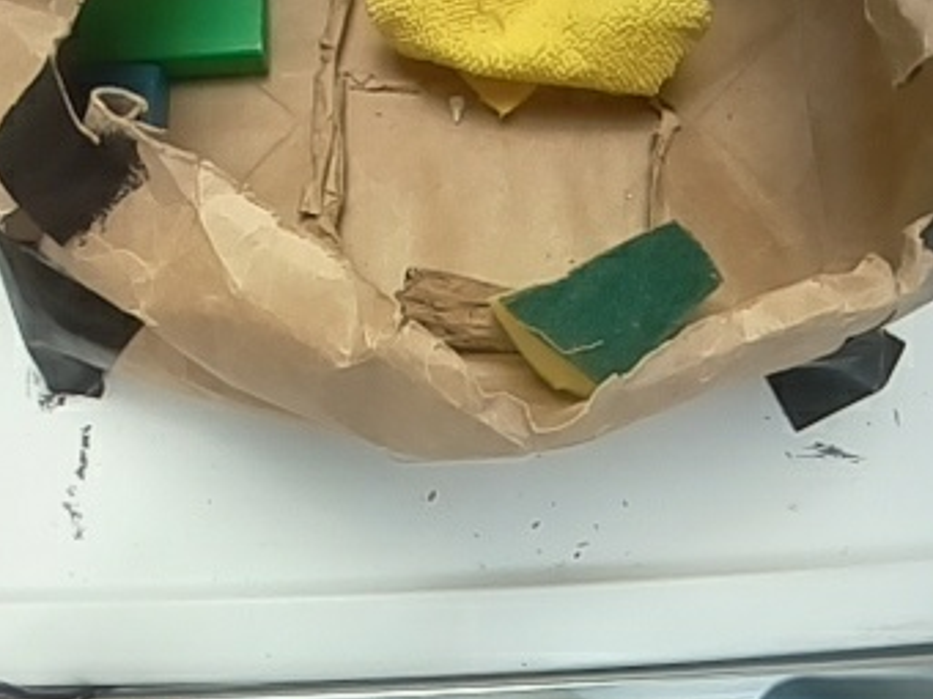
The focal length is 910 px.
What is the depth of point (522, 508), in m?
0.288
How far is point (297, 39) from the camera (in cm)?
29.7
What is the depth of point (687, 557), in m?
0.285
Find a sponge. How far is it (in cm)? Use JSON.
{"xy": [588, 324], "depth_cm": 24.9}
